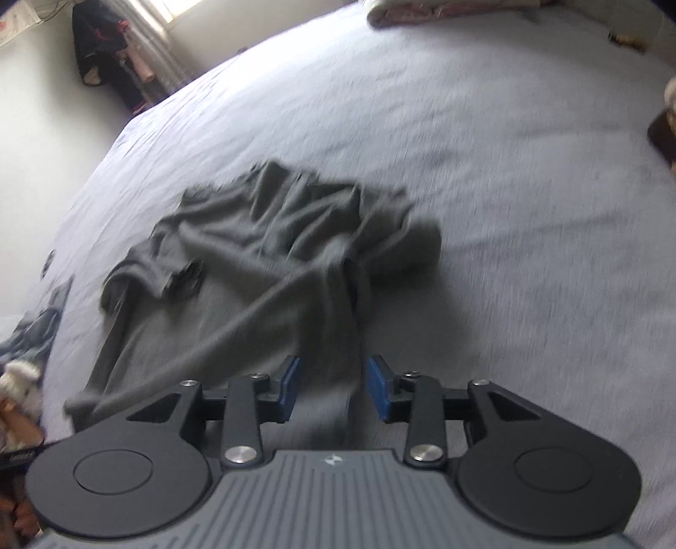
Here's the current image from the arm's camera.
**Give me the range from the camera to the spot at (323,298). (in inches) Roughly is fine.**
8 in

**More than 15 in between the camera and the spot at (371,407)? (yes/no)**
No

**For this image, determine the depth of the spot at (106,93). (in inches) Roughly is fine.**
66 in

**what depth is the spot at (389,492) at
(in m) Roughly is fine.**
0.05 m

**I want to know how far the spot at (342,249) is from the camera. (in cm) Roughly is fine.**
21 cm

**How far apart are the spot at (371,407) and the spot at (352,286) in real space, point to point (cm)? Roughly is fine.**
8 cm

